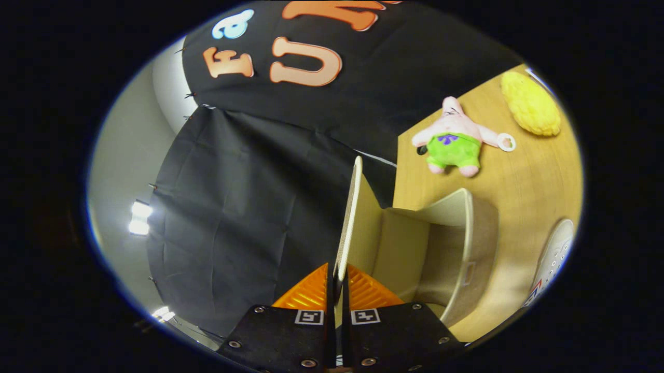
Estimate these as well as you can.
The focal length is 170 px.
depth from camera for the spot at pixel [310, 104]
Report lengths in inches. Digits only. 28.2
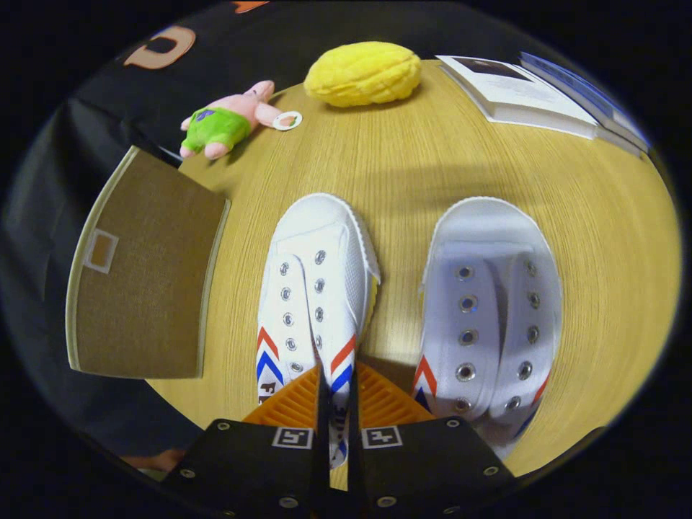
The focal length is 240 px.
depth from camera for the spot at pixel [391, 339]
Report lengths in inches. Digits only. 6.0
